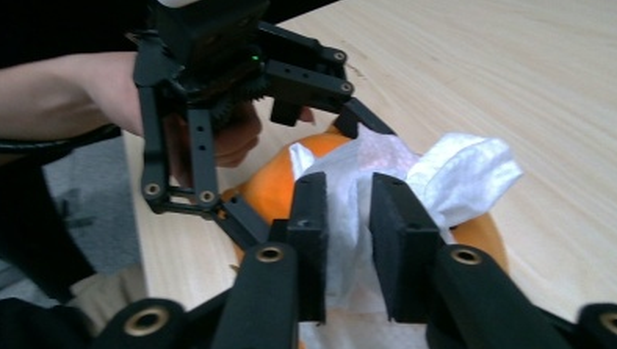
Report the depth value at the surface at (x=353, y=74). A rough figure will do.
Around 38 centimetres

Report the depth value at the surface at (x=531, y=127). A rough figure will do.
Around 28 centimetres

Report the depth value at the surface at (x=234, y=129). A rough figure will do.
Around 20 centimetres

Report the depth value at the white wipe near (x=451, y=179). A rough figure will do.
Around 11 centimetres

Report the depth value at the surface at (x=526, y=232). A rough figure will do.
Around 22 centimetres

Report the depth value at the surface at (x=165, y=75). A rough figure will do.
Around 16 centimetres

